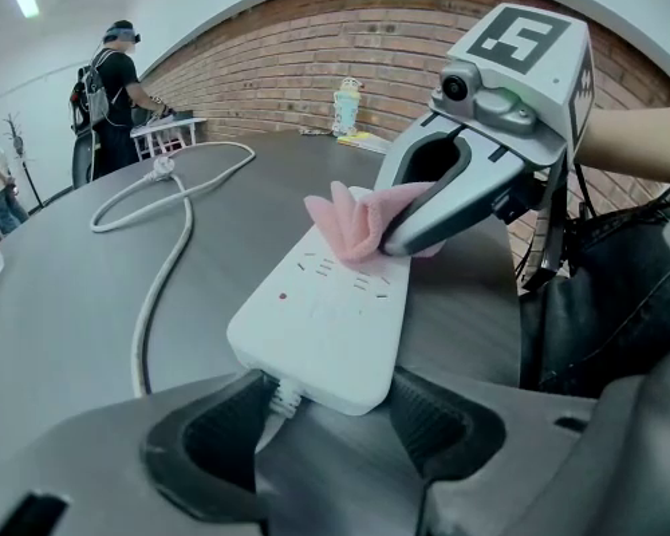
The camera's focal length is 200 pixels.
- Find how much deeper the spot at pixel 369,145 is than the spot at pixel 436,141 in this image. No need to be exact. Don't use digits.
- nineteen inches
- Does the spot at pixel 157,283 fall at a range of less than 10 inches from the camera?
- yep
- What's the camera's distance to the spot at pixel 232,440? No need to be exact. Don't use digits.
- two inches
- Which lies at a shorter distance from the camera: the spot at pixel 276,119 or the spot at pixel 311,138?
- the spot at pixel 311,138
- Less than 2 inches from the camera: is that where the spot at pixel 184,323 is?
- nope
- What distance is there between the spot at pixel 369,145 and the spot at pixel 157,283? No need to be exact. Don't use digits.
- twenty-six inches
